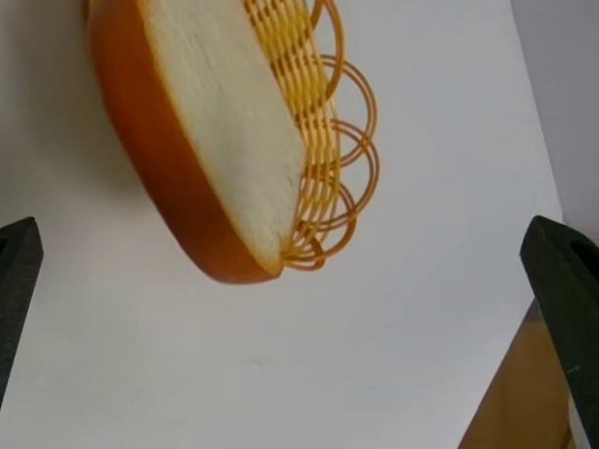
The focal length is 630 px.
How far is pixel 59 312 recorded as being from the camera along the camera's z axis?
232 millimetres

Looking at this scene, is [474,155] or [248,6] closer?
[248,6]

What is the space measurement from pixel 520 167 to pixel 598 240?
0.146 m

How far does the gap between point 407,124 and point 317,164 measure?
0.487ft

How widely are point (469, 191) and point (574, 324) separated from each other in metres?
0.406

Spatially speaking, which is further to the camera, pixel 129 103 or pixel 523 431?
pixel 523 431

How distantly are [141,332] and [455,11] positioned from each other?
0.354 m

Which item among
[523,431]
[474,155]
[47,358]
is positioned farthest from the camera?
[523,431]

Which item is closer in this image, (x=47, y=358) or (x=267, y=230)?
(x=267, y=230)

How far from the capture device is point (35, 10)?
0.231 m

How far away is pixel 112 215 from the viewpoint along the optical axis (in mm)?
253

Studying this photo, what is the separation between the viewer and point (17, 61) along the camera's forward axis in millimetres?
225

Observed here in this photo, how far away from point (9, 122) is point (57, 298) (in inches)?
2.68

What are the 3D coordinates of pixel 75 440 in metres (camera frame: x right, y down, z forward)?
(-0.088, 0.086, 0.235)

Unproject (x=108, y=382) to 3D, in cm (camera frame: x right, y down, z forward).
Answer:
(-7.8, 6.5, 24.7)

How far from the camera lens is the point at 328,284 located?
0.362 m

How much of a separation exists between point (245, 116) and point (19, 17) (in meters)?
0.094

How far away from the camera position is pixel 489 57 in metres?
0.532

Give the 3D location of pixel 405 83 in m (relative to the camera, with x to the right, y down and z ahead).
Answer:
(0.069, -0.093, 0.434)

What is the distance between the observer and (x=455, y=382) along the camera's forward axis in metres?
0.476

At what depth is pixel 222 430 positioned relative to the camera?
295 millimetres

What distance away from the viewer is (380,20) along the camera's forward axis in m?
0.412

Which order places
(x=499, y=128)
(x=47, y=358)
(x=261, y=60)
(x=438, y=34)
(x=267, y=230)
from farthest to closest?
(x=499, y=128) → (x=438, y=34) → (x=261, y=60) → (x=47, y=358) → (x=267, y=230)
